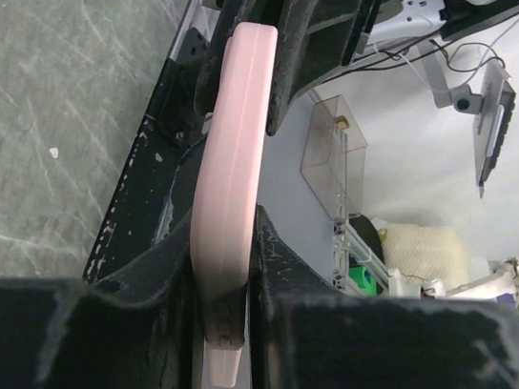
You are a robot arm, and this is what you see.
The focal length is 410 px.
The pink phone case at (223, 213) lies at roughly 3.0 inches from the camera.
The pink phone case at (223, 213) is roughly 0.5 inches across.
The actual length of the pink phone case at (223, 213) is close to 3.3 inches.
